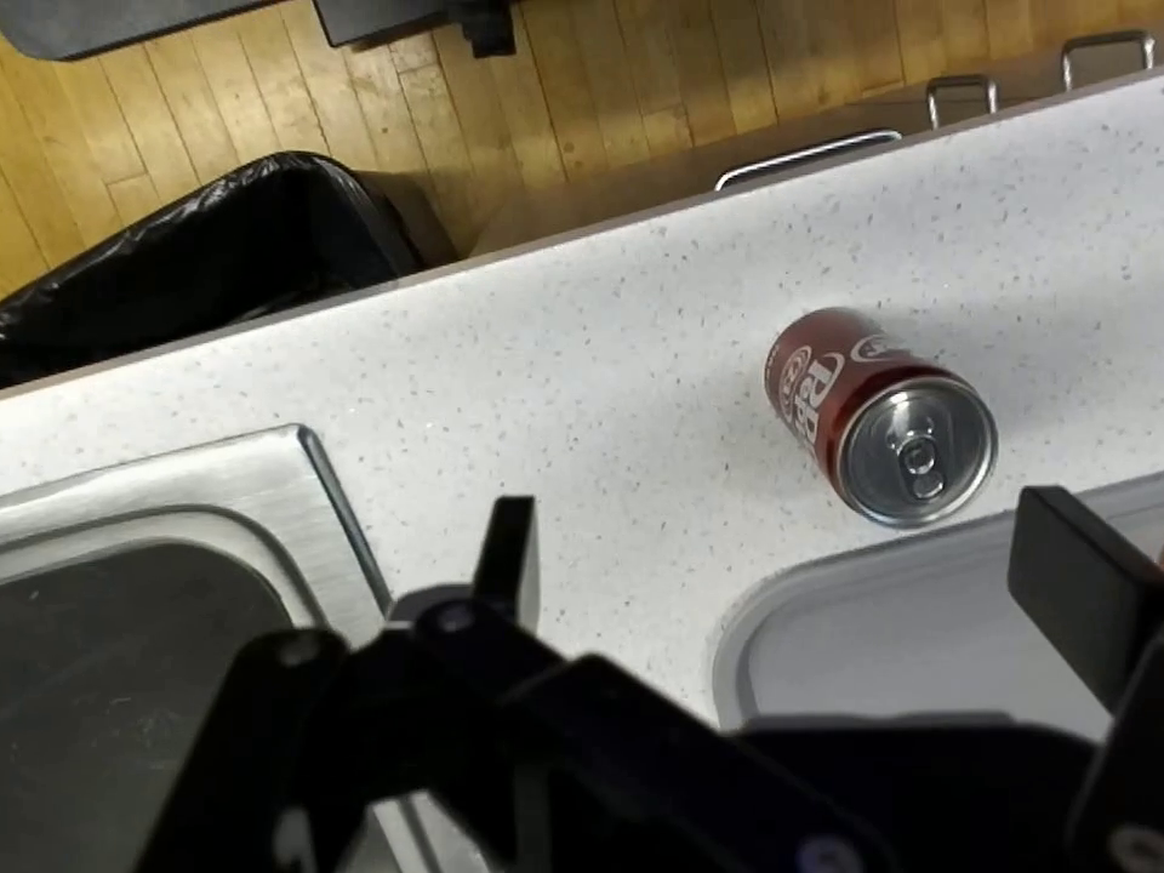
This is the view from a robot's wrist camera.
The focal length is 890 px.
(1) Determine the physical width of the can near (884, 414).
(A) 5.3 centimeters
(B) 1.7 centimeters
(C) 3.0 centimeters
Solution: A
